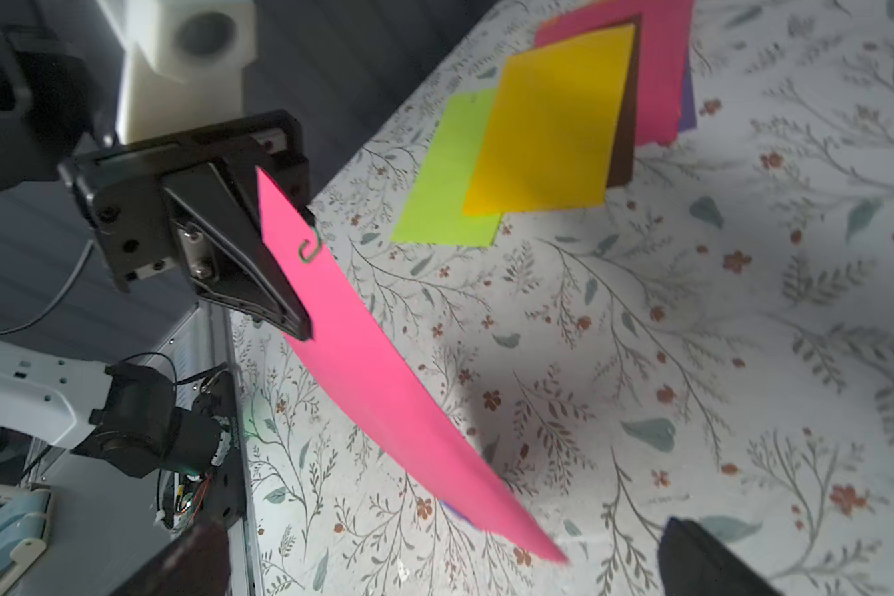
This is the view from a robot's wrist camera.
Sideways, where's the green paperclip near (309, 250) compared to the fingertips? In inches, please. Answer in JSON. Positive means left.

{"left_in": 2.0}

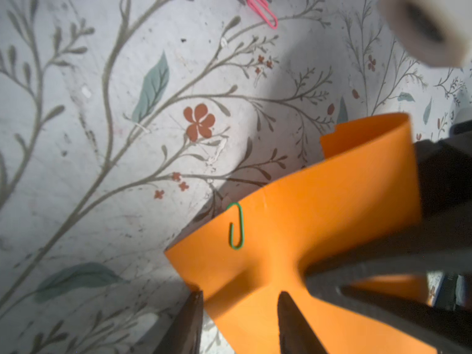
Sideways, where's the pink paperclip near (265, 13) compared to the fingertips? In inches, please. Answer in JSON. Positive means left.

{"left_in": -0.6}

